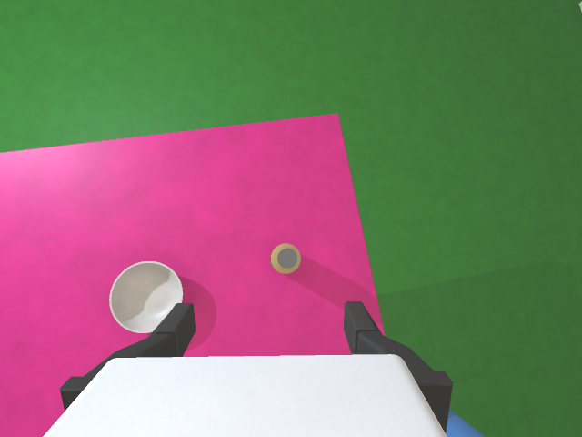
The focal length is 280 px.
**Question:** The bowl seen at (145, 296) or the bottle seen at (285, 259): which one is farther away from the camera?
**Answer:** bowl

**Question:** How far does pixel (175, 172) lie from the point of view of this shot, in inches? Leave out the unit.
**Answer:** 21

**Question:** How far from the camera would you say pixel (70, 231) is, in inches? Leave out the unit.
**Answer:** 19

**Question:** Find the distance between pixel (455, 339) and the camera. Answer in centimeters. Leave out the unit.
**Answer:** 124

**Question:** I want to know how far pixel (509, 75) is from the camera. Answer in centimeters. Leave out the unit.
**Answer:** 148

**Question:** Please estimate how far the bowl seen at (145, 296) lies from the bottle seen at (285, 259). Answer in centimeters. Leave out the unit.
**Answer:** 26

